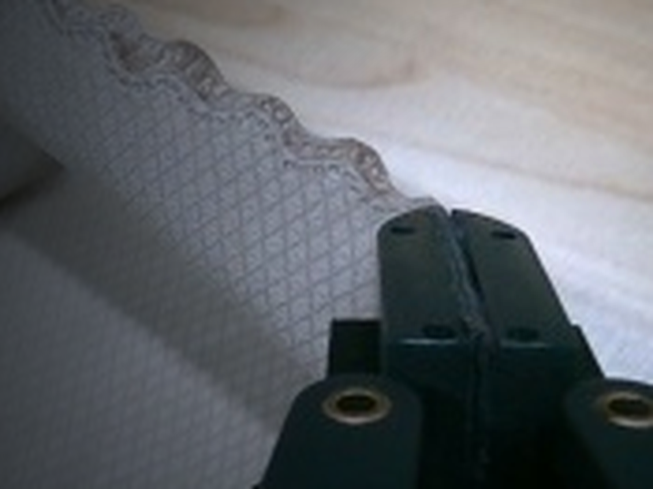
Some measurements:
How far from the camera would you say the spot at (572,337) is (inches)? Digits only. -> 3.1
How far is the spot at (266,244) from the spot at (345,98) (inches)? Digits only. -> 2.5
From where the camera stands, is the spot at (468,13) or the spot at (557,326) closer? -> spot at (557,326)
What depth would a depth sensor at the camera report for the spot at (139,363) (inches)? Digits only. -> 5.5
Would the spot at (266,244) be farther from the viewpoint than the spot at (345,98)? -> no
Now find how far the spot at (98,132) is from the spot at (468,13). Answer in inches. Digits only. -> 3.3
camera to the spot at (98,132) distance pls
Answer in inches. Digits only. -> 5.0
